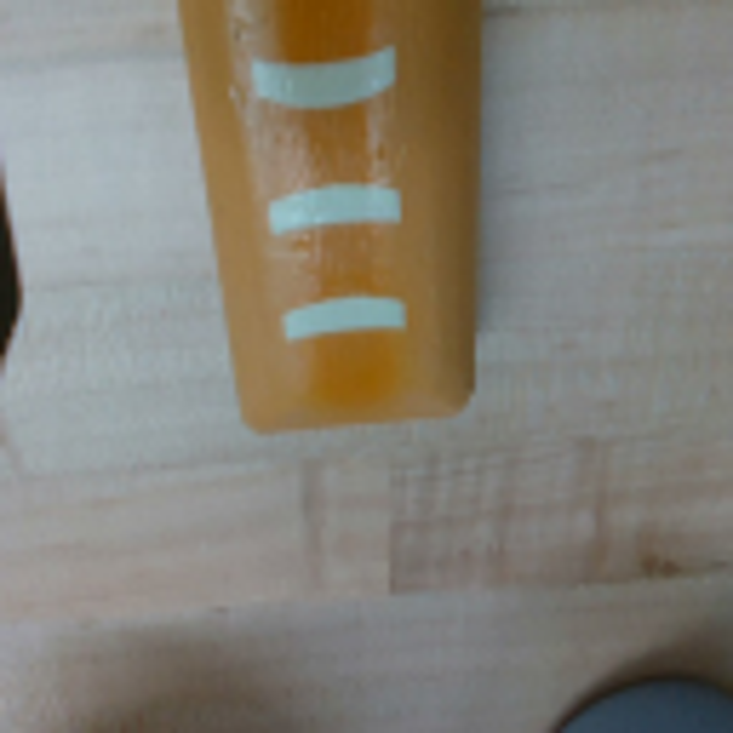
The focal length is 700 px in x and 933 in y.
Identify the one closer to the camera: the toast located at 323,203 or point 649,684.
the toast located at 323,203
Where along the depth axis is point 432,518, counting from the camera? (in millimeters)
160 millimeters
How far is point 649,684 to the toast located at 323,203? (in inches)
5.5 inches
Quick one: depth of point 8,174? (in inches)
4.9 inches
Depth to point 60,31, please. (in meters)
0.114 meters
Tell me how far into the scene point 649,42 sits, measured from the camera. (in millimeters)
118 millimeters
